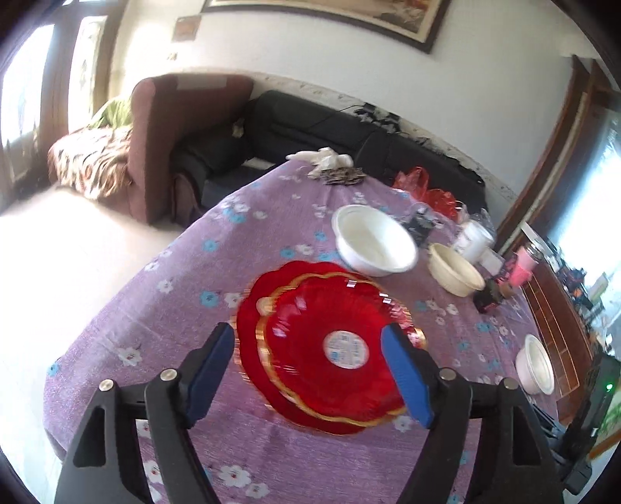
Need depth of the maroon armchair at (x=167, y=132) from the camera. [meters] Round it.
0.98
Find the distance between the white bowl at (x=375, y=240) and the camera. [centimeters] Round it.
44
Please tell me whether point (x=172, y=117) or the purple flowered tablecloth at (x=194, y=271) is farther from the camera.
point (x=172, y=117)
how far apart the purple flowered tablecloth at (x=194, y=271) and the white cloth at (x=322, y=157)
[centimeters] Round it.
52
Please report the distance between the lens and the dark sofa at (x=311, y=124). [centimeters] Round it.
139
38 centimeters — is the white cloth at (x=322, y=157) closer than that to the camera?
no
